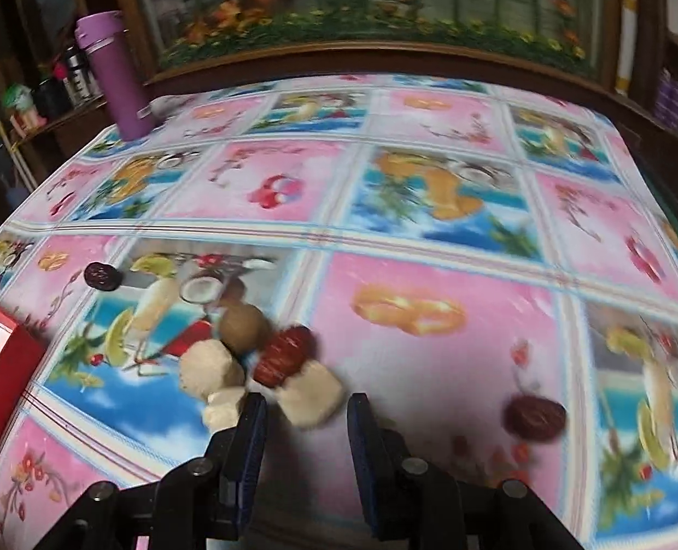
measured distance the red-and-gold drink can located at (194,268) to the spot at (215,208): Not visible.
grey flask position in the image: No grey flask in view.
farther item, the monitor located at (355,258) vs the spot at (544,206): Monitor not visible.
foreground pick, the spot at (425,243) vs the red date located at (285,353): The red date located at (285,353).
